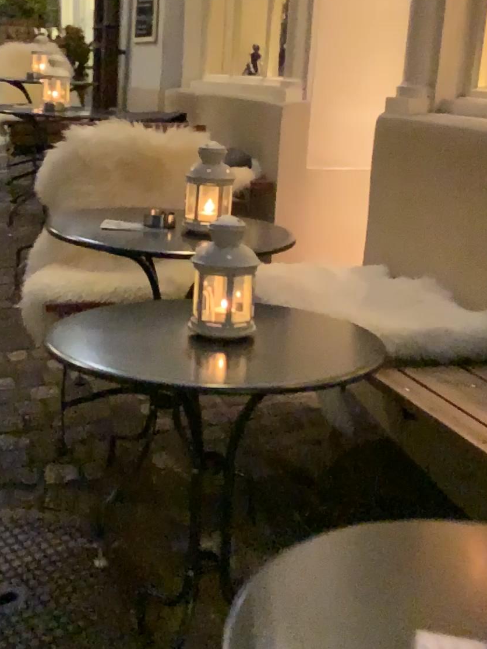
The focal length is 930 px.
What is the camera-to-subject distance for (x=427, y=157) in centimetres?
256

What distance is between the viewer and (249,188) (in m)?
3.75

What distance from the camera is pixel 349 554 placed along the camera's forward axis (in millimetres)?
988

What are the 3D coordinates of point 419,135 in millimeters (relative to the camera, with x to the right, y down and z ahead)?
(477, -515, 2581)

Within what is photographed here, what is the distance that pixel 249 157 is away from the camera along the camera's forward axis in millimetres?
3913

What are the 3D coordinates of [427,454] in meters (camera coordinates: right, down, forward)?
(0.49, 0.35, 2.51)

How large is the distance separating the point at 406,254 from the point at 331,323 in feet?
3.86

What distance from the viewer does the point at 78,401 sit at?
2.81 metres

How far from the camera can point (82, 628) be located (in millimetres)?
1972

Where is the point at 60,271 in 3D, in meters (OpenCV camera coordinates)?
(-0.51, -0.15, 2.56)

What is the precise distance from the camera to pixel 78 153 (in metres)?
2.75

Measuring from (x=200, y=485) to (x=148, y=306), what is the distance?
1.74 feet

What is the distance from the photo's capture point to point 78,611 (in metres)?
2.03

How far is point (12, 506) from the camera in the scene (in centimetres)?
238
